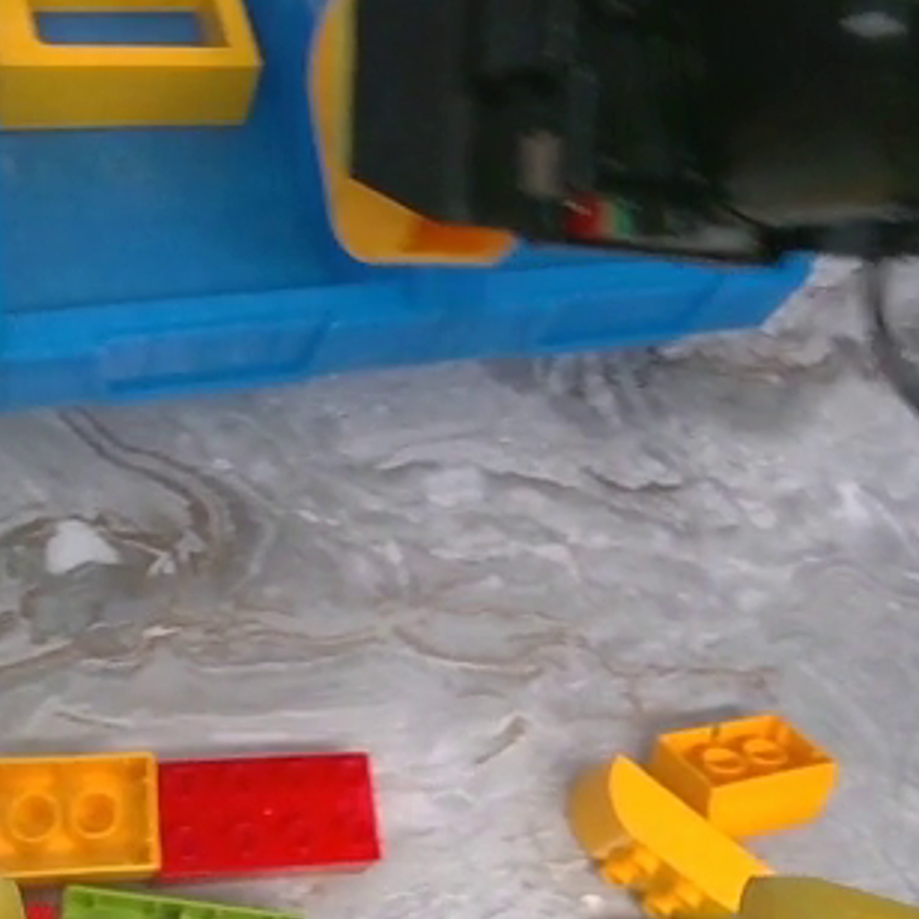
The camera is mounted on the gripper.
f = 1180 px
> What's your best estimate of how long the red brick is?
A) 41 millimeters
B) 61 millimeters
B
> From where this photo was taken, how far away is the red brick?
A) 178 millimeters
B) 326 millimeters
B
> What's the red brick's width?
A) 60 millimeters
B) 218 millimeters
C) 32 millimeters
D) 115 millimeters
C
